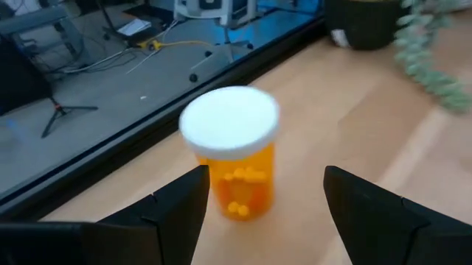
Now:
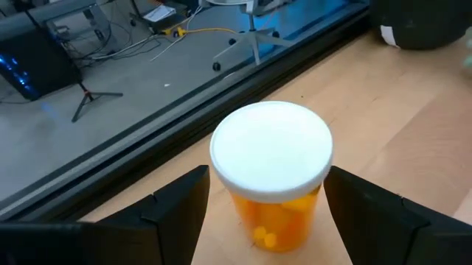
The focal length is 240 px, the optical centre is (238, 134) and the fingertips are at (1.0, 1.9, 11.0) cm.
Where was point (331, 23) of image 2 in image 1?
[292, 29]
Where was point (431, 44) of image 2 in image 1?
[372, 44]
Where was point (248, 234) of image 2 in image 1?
[218, 207]
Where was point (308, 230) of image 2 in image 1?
[272, 198]
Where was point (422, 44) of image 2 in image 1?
[365, 43]
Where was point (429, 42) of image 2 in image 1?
[371, 41]
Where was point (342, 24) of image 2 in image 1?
[302, 30]
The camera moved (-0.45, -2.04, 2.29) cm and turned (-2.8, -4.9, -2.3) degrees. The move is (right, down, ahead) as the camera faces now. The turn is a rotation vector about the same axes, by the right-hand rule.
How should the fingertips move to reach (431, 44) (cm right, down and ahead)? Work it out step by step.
In image 1: (372, 44)
Lens distortion: small
Corrected for the turn = (372, 44) rotated by (2.8, 4.9, 2.3) degrees = (408, 31)
Disparity in x = 408 − 431 = -23 px
Pixels from centre = 408 − 238 = 170 px
Depth = (focal length × move right − pixels from centre × move ahead) / disparity = (240 × (-0.45) − 170 × 2.29) / (-23) = (-108 − 389.3) / (-23) = -497.3 / (-23) = 21.6 cm
Right of the camera ≈ 17.7 cm
Down from the camera ≈ -8.3 cm
From the fingertips = (right, down, depth) − fingertips = (17.7, -8.3, 21.6) − (1.0, 1.9, 11.0) = (16.7, -10.2, 10.6) cm
If I closed now, would that point be between the fingertips? no
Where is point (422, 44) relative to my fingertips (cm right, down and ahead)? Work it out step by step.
In image 1: (365, 43)
Lens distortion: small
Corrected for the turn = (365, 43) rotated by (2.8, 4.9, 2.3) degrees = (400, 30)
Disparity in x = 400 − 422 = -22 px
Pixels from centre = 400 − 238 = 162 px
Depth = (focal length × move right − pixels from centre × move ahead) / disparity = (240 × (-0.45) − 162 × 2.29) / (-22) = (-108 − 370.98) / (-22) = -478.98 / (-22) = 21.8 cm
Right of the camera ≈ 17.0 cm
Down from the camera ≈ -8.3 cm
From the fingertips = (right, down, depth) − fingertips = (17.0, -8.3, 21.8) − (1.0, 1.9, 11.0) = (16.0, -10.2, 10.8) cm
If I closed now, would that point be between the fingertips? no
